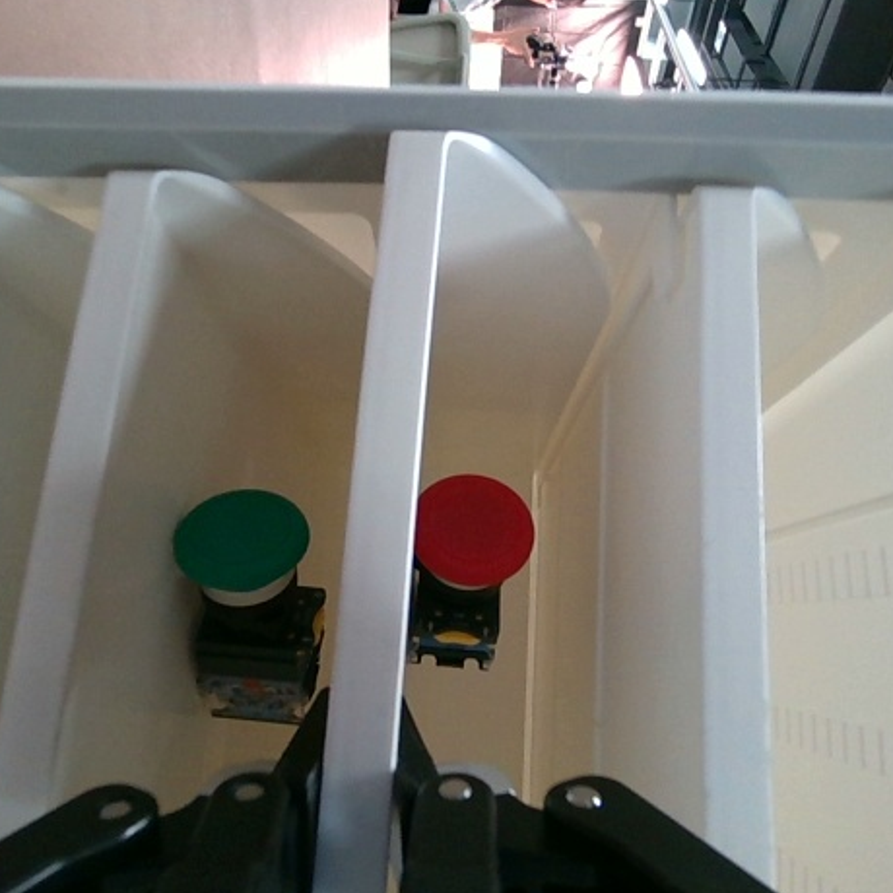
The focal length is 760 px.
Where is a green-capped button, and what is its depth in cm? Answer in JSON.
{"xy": [239, 540], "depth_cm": 21.5}
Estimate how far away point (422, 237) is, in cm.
15.6
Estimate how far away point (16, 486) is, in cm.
23.6
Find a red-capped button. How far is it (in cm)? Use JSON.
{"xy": [476, 530], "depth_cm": 23.5}
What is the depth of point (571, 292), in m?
0.213
